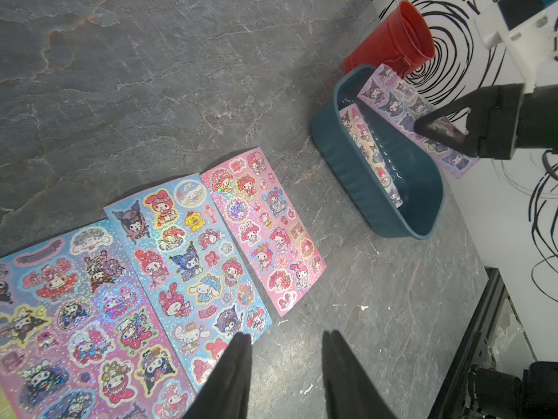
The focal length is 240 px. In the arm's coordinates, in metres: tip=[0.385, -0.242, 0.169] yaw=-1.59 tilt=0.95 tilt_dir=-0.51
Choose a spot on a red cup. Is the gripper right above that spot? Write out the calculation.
Red cup: at (396, 38)
Going straight down, the gripper lands at: (189, 313)
Offset right in the picture ≈ 0.232 m
Offset up in the picture ≈ 0.354 m
Picture right, in the arm's axes = (cos(yaw), sin(yaw)) = (cos(-1.59), sin(-1.59)) = (-0.019, -1.000)
Picture up, in the arm's axes = (-sin(yaw), cos(yaw)) = (1.000, -0.019)
Move = offset right × picture right + offset up × picture up = 0.232 × (-0.019, -1.000) + 0.354 × (1.000, -0.019) = (0.350, -0.239) m
Target = tip + move = (0.385, -0.242) + (0.350, -0.239) = (0.735, -0.481) m
Length of the move = √(0.350² + (-0.239)²) = 0.424 m
Lined up (within 0.02 m)? 0.424 ≥ 0.02, so no
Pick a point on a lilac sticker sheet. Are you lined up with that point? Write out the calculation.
Lilac sticker sheet: at (392, 95)
Going straight down, the gripper lands at: (189, 313)
Offset right in the picture ≈ 0.210 m
Offset up in the picture ≈ 0.251 m
Picture right, in the arm's axes = (cos(yaw), sin(yaw)) = (cos(-1.59), sin(-1.59)) = (-0.019, -1.000)
Picture up, in the arm's axes = (-sin(yaw), cos(yaw)) = (1.000, -0.019)
Move = offset right × picture right + offset up × picture up = 0.210 × (-0.019, -1.000) + 0.251 × (1.000, -0.019) = (0.247, -0.215) m
Target = tip + move = (0.385, -0.242) + (0.247, -0.215) = (0.632, -0.457) m
Length of the move = √(0.247² + (-0.215)²) = 0.327 m
Lined up (within 0.02 m)? 0.327 ≥ 0.02, so no
